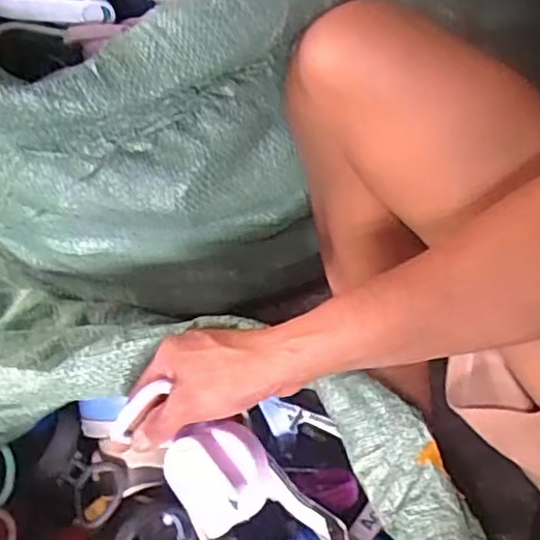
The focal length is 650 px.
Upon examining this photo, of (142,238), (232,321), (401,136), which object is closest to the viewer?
(401,136)

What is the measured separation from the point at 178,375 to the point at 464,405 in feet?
0.864

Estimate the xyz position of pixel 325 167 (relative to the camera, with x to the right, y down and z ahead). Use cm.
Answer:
(4.2, -7.8, 48.9)

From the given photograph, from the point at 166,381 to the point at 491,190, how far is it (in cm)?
25.7

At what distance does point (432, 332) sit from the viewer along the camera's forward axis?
0.405m

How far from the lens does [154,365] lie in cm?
46.4

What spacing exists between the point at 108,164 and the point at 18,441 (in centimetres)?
25.0

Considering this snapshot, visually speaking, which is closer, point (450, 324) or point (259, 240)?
point (450, 324)

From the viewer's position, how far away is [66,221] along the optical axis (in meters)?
0.540

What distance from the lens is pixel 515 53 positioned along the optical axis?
0.931m

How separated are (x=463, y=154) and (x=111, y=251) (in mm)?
307

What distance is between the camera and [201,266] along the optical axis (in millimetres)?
611

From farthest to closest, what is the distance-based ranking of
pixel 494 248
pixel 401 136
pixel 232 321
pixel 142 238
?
pixel 142 238 → pixel 232 321 → pixel 401 136 → pixel 494 248

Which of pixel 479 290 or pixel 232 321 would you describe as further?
pixel 232 321

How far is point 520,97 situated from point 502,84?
15 millimetres

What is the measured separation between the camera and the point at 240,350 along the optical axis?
0.429 metres

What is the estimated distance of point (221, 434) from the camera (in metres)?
0.456

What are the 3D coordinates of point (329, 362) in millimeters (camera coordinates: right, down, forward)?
(38, 59, 422)

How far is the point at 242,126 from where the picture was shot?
489 mm

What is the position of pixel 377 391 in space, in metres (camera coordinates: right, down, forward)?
(0.081, 0.090, 0.490)

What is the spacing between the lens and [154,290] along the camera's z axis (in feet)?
2.102

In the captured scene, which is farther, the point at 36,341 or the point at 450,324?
the point at 36,341

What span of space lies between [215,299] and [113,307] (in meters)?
0.102
